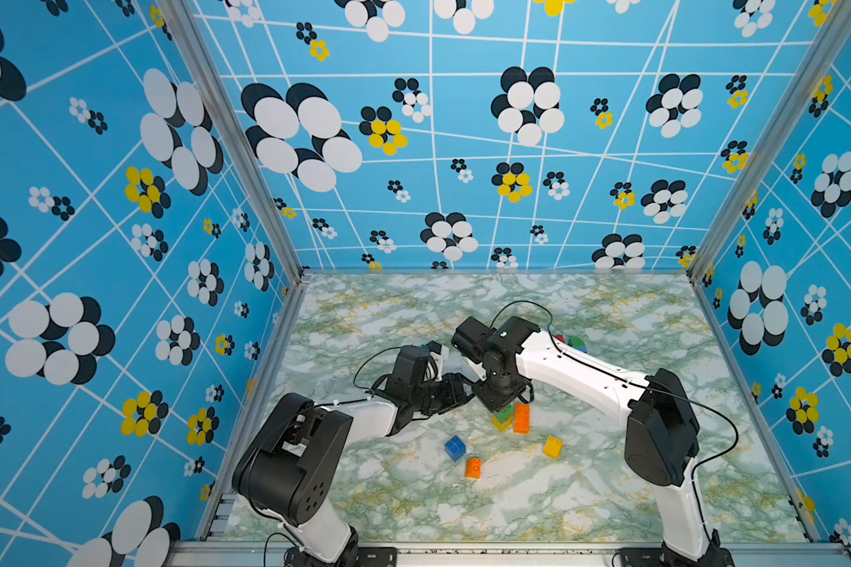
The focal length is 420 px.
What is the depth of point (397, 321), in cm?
112.2
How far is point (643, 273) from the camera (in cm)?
124.5
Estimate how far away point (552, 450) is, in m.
0.881
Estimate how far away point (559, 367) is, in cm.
57.8
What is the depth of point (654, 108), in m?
0.909
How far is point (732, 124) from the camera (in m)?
0.925
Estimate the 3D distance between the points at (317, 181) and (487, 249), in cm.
48.6
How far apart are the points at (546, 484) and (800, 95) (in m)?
0.938
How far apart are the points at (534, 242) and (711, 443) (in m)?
0.663
